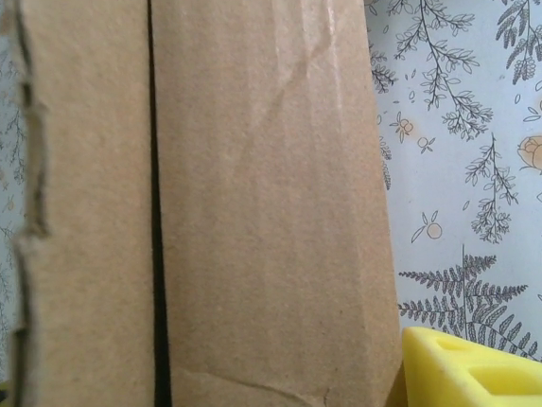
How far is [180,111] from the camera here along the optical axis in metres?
0.07

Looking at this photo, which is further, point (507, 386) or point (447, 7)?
point (447, 7)

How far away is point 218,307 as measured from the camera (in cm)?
6.9

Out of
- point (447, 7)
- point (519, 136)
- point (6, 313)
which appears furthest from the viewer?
point (6, 313)

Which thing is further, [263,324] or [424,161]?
[424,161]

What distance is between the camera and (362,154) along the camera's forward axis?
0.08 m

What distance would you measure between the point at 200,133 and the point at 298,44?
0.092 feet

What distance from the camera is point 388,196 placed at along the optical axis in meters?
0.21

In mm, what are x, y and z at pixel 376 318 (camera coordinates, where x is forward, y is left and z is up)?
(73, -22, -23)

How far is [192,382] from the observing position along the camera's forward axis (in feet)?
0.22

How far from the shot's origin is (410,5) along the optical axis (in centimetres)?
23.2

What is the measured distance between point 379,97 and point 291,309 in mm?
193

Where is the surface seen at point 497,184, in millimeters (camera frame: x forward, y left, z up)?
(191, -121, 10)

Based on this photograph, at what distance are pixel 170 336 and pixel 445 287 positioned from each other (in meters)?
0.17

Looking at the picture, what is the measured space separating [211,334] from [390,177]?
17.5cm

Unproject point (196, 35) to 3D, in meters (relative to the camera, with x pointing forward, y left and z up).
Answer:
(0.077, 0.015, 0.035)

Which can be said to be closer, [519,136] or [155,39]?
[155,39]

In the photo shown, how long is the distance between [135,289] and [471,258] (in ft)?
0.60

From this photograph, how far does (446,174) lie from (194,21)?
6.76 inches

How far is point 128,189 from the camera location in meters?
0.06

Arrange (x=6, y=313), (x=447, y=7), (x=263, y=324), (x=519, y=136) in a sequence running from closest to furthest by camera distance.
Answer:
(x=263, y=324)
(x=519, y=136)
(x=447, y=7)
(x=6, y=313)

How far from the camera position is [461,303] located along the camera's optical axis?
188 mm

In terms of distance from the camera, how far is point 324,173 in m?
0.07
